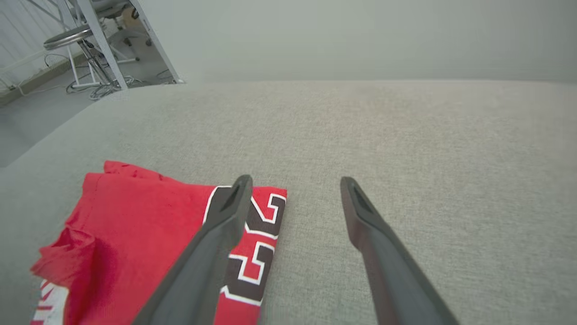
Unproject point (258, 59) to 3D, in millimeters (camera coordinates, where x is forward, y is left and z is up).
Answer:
(665, 88, 308)

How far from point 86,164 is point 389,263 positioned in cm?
45.2

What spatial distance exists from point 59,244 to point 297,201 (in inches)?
8.70

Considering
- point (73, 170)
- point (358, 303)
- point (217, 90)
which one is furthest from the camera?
point (217, 90)

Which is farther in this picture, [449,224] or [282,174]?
[282,174]

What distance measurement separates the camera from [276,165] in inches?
10.35

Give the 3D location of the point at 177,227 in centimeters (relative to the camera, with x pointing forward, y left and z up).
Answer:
(20.3, 10.1, -6.1)

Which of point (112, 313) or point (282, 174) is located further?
point (282, 174)

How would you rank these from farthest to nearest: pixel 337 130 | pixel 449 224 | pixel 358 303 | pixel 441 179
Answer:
pixel 337 130 → pixel 441 179 → pixel 449 224 → pixel 358 303

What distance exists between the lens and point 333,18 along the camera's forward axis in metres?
0.513

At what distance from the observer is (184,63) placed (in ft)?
2.599

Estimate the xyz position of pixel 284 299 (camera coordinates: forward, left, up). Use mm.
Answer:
(173, 2, -109)

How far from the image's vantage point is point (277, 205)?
0.203m

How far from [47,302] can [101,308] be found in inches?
3.73

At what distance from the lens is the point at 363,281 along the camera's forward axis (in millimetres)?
170

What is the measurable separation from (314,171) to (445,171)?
133 millimetres

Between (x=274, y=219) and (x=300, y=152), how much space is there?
0.336ft

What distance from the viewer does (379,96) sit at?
0.341 metres

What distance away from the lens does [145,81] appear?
1660 millimetres

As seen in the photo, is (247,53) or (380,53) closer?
(380,53)

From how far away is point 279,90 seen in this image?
40.5 centimetres

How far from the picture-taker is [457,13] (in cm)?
42.4

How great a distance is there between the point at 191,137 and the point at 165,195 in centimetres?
13.4
